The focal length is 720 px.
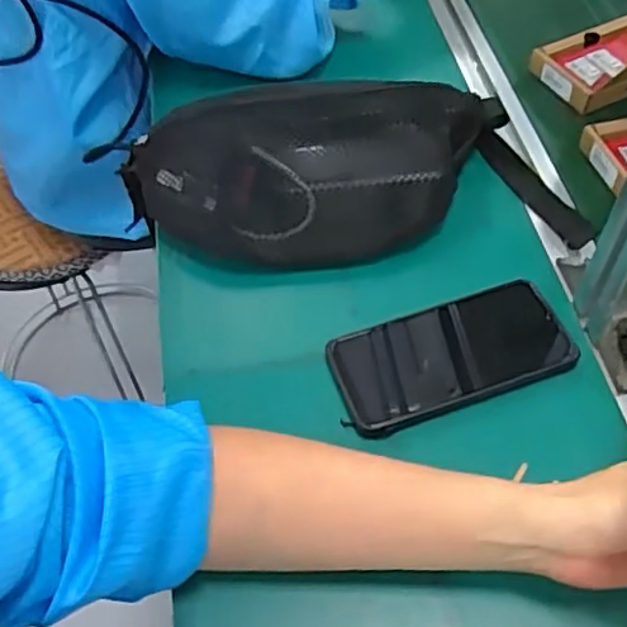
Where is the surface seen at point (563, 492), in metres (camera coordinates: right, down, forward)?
(0.129, 0.092, 0.375)

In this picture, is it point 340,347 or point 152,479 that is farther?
point 340,347

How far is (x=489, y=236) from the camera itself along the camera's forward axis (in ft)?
1.850

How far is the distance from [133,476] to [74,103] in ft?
1.560

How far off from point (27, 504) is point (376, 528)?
18.1 centimetres

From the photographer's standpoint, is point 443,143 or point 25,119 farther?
point 25,119

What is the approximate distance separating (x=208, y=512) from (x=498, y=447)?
202mm

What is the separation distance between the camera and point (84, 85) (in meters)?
0.688

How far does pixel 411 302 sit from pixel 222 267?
14.9 centimetres

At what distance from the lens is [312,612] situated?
0.416 metres

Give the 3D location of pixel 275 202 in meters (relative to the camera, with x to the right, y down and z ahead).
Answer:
(-0.028, -0.083, 0.539)

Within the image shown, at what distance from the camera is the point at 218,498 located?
14.90 inches

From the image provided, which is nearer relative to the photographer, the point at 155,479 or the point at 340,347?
the point at 155,479

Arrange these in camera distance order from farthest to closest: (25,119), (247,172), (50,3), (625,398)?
(25,119), (50,3), (247,172), (625,398)

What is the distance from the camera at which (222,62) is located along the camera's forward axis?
66.1 cm

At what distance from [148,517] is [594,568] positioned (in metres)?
0.227

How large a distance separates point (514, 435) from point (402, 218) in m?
0.178

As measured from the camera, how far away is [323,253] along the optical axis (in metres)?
0.549

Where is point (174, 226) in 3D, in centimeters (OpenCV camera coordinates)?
(-10.8, -6.8, 56.0)

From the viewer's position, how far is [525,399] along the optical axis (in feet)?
1.598

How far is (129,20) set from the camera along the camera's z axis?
25.95 inches

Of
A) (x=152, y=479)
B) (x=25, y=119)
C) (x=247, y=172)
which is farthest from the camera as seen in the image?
(x=25, y=119)

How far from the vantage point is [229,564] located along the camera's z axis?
0.401m
